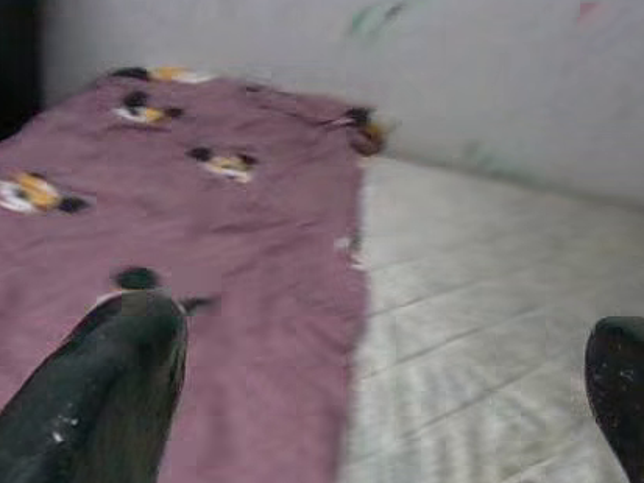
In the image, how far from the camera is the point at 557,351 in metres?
0.838

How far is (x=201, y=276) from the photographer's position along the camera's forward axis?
2.687 feet

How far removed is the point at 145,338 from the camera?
0.083 m

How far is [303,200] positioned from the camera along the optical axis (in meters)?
1.073

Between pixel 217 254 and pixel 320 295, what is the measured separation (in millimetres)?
153

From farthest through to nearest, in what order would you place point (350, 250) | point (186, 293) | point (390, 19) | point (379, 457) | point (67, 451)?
1. point (390, 19)
2. point (350, 250)
3. point (186, 293)
4. point (379, 457)
5. point (67, 451)

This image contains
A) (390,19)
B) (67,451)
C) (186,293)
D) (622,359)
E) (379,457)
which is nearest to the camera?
(67,451)

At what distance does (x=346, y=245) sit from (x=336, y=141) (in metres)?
0.430

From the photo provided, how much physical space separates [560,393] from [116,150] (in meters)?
0.798

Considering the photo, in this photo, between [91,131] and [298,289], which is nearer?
[298,289]

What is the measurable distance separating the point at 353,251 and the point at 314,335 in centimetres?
26.0

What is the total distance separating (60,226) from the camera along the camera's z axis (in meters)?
0.880

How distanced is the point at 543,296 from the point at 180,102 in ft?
2.563

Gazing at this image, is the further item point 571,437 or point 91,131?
point 91,131

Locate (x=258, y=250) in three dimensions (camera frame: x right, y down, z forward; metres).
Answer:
(-0.089, 0.014, 0.898)

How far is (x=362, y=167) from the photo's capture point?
51.63 inches

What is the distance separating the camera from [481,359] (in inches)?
31.22

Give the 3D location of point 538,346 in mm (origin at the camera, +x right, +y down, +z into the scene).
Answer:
(293, 143, 842)

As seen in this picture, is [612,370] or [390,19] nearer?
[612,370]

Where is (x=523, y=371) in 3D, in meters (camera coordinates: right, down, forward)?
(0.254, 0.165, 0.784)

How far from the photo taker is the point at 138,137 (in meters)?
1.159

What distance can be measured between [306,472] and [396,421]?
159mm

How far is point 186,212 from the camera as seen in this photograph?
3.141 feet
